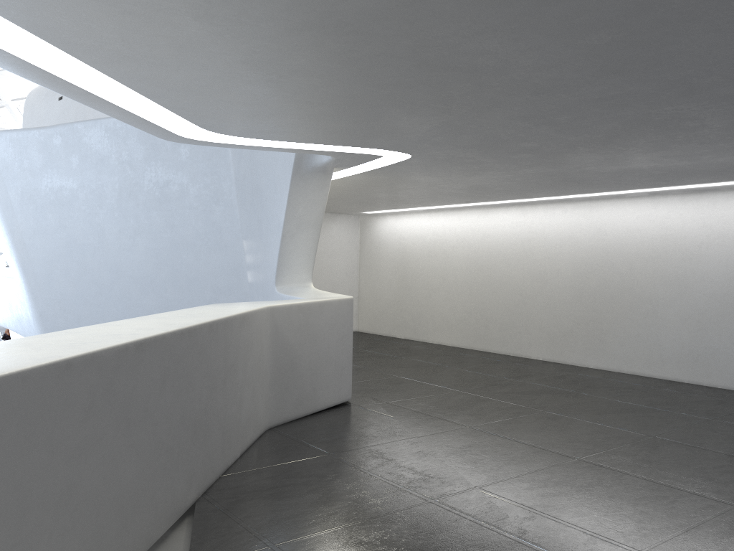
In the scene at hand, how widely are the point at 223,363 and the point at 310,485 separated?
60.8 inches

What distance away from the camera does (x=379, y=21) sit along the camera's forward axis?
411cm

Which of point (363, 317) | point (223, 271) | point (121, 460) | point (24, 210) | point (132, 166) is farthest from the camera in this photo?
point (363, 317)

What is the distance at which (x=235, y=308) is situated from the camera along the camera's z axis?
25.7ft

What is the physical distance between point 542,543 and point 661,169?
7063 mm

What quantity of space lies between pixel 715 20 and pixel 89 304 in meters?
15.5

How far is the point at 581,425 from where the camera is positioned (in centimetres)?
919

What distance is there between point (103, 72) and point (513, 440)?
20.9 feet

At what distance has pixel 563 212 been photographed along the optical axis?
1503 cm

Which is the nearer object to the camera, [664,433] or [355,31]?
[355,31]

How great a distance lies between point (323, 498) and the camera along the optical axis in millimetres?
6112

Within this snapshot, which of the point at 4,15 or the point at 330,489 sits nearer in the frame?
the point at 4,15

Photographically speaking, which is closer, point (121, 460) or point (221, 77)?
point (121, 460)

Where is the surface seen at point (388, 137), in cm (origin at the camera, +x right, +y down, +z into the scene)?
(27, -175, 804)

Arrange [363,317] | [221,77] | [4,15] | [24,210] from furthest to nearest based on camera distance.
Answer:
[363,317] → [24,210] → [221,77] → [4,15]

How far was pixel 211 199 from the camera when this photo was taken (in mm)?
14500

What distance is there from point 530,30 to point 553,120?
2.84 m

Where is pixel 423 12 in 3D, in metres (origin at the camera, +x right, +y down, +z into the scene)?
(0.36, -1.65, 3.99)

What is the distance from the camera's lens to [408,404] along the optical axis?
10.3m

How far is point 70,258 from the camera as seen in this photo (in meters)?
16.6

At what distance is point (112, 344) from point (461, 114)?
4298 mm

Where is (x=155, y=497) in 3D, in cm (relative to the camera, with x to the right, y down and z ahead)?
(-169, 178, 509)

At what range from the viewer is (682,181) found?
11.4 m
